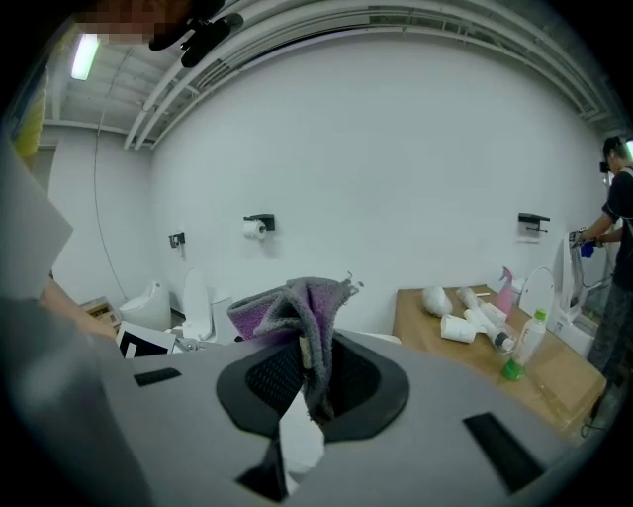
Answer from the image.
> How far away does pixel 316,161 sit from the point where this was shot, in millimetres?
About 750 mm
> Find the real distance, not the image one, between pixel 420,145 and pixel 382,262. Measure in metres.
About 0.662 m
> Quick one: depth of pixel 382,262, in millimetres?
About 747 mm
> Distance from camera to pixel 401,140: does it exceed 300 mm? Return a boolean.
True
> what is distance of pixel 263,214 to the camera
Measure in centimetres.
About 81.2 cm
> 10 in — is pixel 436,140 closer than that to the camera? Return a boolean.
False
